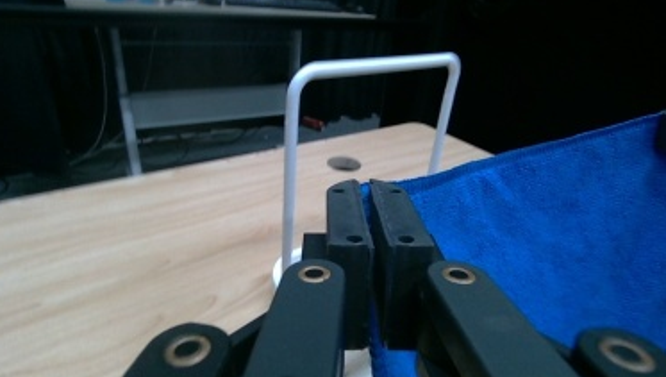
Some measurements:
> Given the white rack @ <366, 65> and the spot at pixel <174, 131>, return the one closer to the camera.
the white rack @ <366, 65>
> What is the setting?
A light wood tabletop in a dim room, with another table behind it.
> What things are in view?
Blue towel, white rack, wooden table, black gripper
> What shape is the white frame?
An upside-down U with rounded corners
